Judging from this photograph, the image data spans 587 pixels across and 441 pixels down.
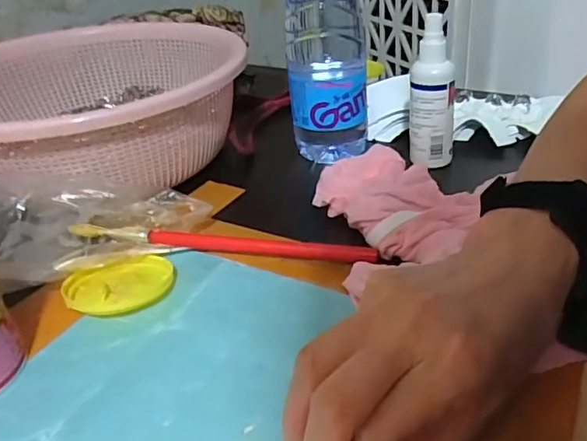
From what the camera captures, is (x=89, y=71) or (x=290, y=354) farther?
(x=89, y=71)

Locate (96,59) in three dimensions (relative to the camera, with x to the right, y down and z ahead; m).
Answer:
(-0.217, -0.180, 0.607)

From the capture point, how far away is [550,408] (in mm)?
251

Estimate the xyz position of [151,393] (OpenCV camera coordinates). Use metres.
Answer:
(-0.075, 0.092, 0.297)

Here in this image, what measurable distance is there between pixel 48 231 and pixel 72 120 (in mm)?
89

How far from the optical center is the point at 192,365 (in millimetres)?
310

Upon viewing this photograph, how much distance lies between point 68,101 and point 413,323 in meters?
0.522

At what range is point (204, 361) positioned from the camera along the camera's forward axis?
12.29 inches

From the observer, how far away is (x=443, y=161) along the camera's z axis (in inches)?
18.29

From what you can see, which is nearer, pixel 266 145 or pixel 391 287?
pixel 391 287

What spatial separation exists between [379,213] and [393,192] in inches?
0.99

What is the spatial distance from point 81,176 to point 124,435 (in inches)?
7.99

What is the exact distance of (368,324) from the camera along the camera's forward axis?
8.69 inches

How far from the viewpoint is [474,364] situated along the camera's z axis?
197 millimetres

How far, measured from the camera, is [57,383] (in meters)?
0.313

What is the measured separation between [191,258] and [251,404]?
0.133 m

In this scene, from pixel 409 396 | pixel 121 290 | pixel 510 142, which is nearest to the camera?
pixel 409 396

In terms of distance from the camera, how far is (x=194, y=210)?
0.408m

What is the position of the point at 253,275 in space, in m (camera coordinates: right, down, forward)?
(-0.026, 0.037, 0.364)

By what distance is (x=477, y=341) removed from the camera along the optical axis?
7.85 inches

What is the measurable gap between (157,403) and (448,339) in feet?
0.547

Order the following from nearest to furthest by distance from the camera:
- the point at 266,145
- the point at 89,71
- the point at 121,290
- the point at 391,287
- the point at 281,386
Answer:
the point at 391,287 < the point at 281,386 < the point at 121,290 < the point at 266,145 < the point at 89,71

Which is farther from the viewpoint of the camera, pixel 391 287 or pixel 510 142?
pixel 510 142
